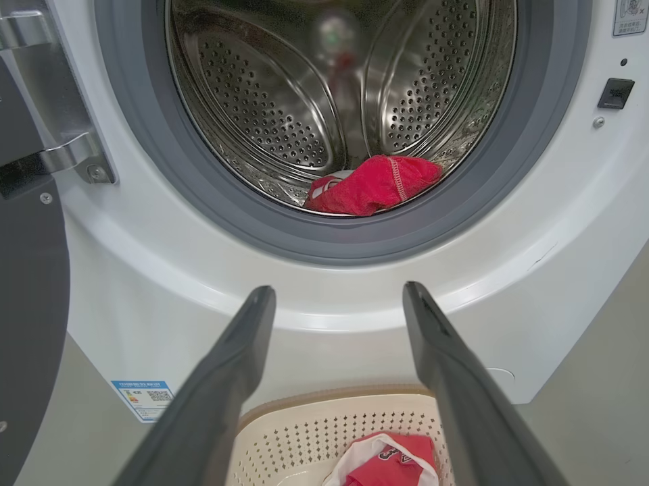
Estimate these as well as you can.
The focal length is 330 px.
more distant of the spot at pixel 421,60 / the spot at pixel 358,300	The spot at pixel 421,60
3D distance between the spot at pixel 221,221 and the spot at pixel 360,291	151 millimeters
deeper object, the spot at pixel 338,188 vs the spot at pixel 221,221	The spot at pixel 338,188
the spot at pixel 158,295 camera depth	306 millimeters
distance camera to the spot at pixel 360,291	338 millimeters
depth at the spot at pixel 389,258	312 millimeters
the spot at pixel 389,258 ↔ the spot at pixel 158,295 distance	213 millimeters
